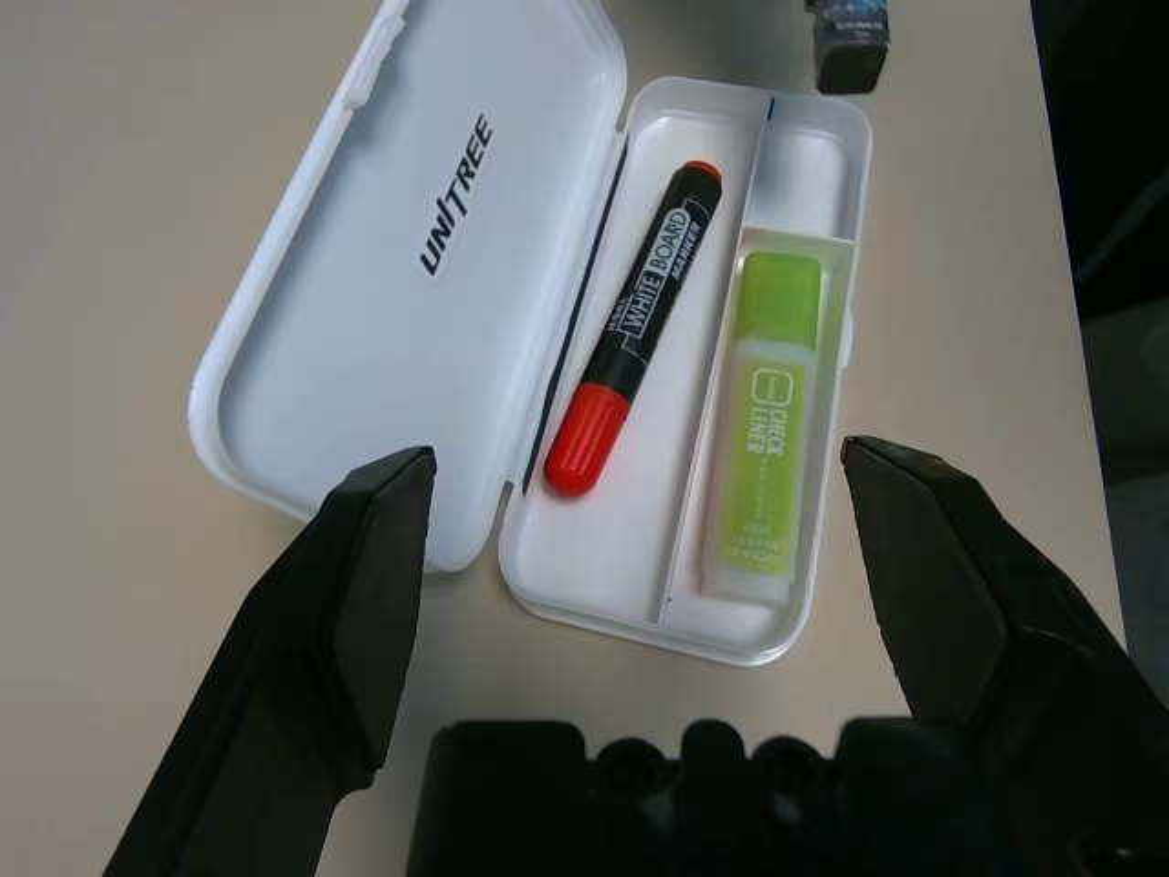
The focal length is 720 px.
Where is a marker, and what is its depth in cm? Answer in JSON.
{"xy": [603, 401], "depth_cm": 21.0}
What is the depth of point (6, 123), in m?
0.271
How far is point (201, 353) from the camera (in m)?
0.233
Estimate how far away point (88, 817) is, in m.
0.179
